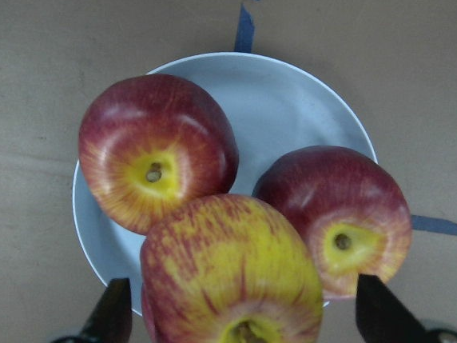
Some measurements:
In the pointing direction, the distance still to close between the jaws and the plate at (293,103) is 2.4 inches.
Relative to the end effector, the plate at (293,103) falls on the right.
